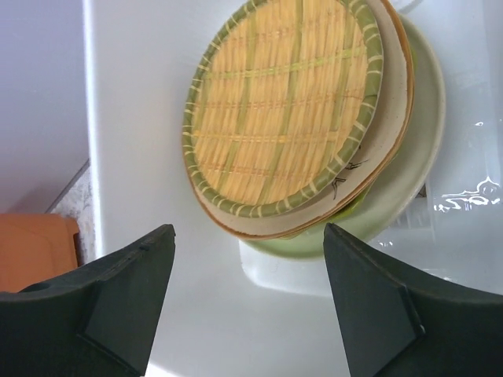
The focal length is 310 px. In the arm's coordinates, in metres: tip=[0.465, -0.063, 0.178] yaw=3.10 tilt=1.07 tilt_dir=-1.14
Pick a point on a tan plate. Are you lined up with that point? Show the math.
Tan plate: pixel (318, 208)
Going straight down, the gripper lands at: (310, 224)
Error right in the image ~ 0.004 m
Error up in the image ~ 0.009 m
Image right, in the arm's axes = (cos(yaw), sin(yaw)) = (cos(3.10), sin(3.10)) = (-0.999, 0.042)
Image up, in the arm's axes = (-sin(yaw), cos(yaw)) = (-0.042, -0.999)
Move = error right * image right + error up * image up = 0.004 * (-0.999, 0.042) + 0.009 * (-0.042, -0.999) = (-0.004, -0.009) m
Goal = tip + move = (0.465, -0.063) + (-0.004, -0.009) = (0.461, -0.072) m
Length of the move = sqrt((-0.004)**2 + (-0.009)**2) = 0.010 m
Lined up (within 0.02 m)? 0.010 < 0.02, so yes
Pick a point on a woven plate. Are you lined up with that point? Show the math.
Woven plate: pixel (284, 93)
Going straight down, the gripper lands at: (310, 224)
Error right in the image ~ -0.031 m
Error up in the image ~ 0.094 m
Image right, in the arm's axes = (cos(yaw), sin(yaw)) = (cos(3.10), sin(3.10)) = (-0.999, 0.042)
Image up, in the arm's axes = (-sin(yaw), cos(yaw)) = (-0.042, -0.999)
Move = error right * image right + error up * image up = -0.031 * (-0.999, 0.042) + 0.094 * (-0.042, -0.999) = (0.027, -0.095) m
Goal = tip + move = (0.465, -0.063) + (0.027, -0.095) = (0.492, -0.158) m
Length of the move = sqrt(0.027**2 + (-0.095)**2) = 0.099 m
Lined up (within 0.02 m)? 0.099 >= 0.02, so no
